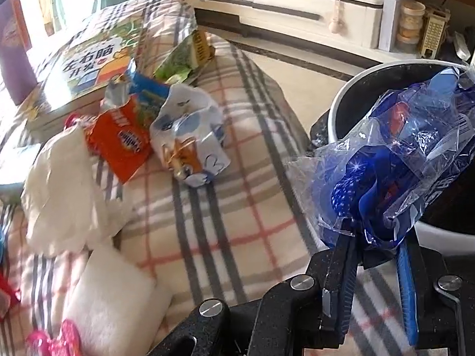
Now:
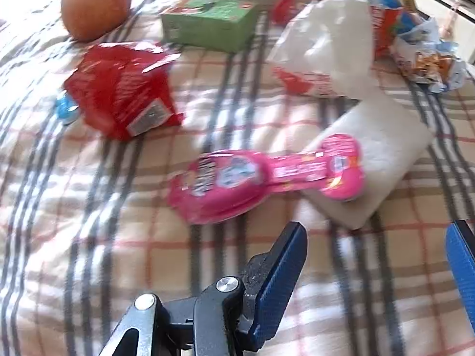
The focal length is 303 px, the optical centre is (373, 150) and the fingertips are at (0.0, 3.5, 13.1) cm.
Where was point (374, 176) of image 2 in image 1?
out of view
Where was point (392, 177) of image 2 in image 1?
[117, 352]
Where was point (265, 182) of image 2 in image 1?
out of view
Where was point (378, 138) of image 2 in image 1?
[101, 309]
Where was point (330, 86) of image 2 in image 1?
[71, 248]
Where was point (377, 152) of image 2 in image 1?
[102, 325]
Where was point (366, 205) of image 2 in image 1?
out of view
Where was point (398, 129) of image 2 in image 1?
[117, 289]
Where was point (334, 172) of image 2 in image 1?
out of view
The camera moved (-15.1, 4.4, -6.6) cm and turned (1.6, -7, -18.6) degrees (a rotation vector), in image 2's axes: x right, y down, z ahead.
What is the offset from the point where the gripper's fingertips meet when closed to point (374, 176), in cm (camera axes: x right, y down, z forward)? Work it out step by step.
Same point in image 1: out of view, so can't triangulate
Estimated depth ≈ 15.8 cm
Right of the camera = (x - centre x) · depth / focal length = (374 - 373) · 15.8 / 303 = 0.1 cm
Down from the camera = (y - centre y) · depth / focal length = (176 - 150) · 15.8 / 303 = 1.4 cm
From the fingertips = (right, down, depth) - fingertips = (0.1, 1.4, 15.8) - (0.0, 3.5, 13.1) = (0.1, -2.1, 2.7) cm
Between the fingers? no
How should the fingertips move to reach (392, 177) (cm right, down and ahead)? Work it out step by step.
Same point in image 1: (117, 352)
Lens distortion: too large to triangulate
Estimated depth ≈ 16.2 cm
Right of the camera = (x - centre x) · depth / focal length = (392 - 373) · 16.2 / 303 = 1.0 cm
Down from the camera = (y - centre y) · depth / focal length = (177 - 150) · 16.2 / 303 = 1.4 cm
From the fingertips = (right, down, depth) - fingertips = (1.0, 1.4, 16.2) - (0.0, 3.5, 13.1) = (1.0, -2.1, 3.1) cm
Between the fingers? no
